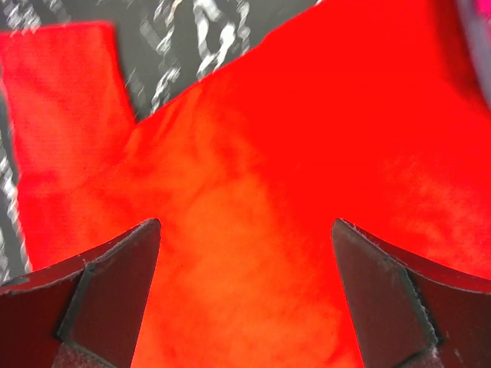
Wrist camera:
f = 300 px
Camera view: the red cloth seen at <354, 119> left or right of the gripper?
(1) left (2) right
(2) right
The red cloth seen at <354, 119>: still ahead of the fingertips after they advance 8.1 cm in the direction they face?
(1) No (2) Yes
(2) Yes
